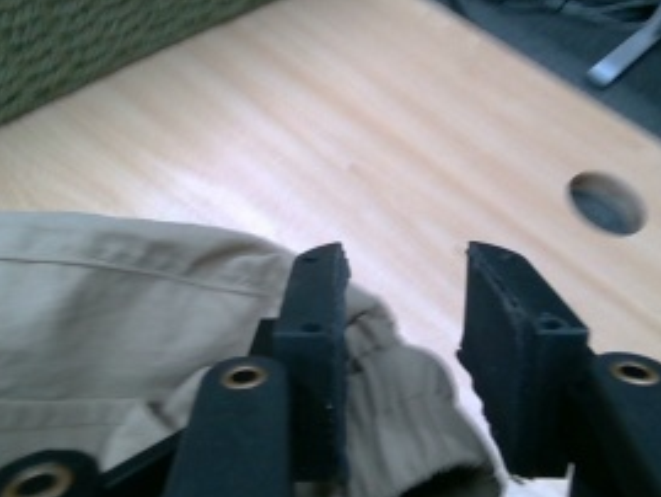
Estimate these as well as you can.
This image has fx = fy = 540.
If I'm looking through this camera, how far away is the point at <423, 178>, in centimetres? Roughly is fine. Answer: 31 cm
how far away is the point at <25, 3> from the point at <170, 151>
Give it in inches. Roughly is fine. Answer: 4 in
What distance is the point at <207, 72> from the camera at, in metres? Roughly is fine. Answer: 0.33 m
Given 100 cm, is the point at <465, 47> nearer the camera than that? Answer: yes
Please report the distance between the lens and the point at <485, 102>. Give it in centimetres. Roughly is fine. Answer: 36 cm
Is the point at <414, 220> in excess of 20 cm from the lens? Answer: yes
